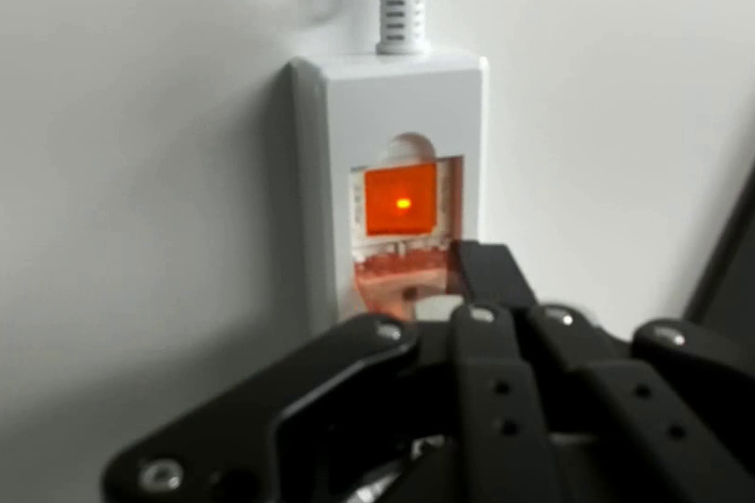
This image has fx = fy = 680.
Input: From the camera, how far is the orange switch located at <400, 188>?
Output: 186 mm
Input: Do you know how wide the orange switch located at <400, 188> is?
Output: 20 mm
